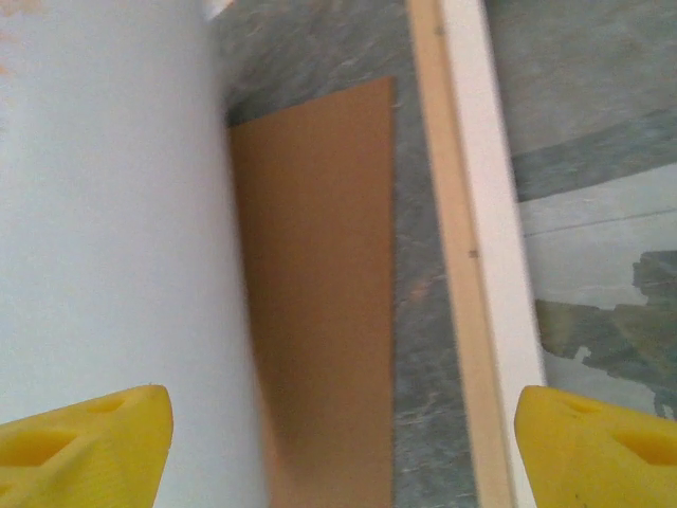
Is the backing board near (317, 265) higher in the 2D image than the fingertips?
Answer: Yes
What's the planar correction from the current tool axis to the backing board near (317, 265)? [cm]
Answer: Left: 2.2 cm and down: 9.4 cm
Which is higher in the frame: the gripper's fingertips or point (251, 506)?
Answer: The gripper's fingertips
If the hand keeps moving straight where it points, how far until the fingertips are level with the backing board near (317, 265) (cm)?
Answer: 24.6 cm
